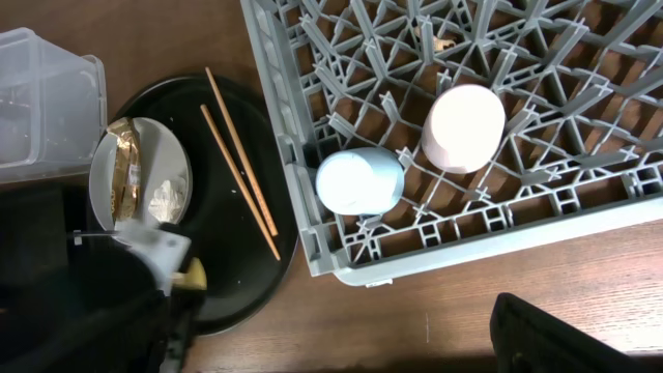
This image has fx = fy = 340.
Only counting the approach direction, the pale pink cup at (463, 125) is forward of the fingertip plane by 195 millimeters.
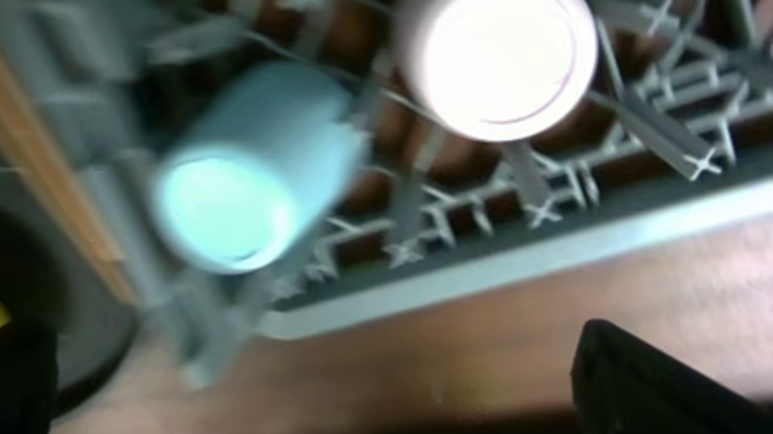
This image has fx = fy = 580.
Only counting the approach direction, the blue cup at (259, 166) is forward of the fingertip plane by 115 millimeters.
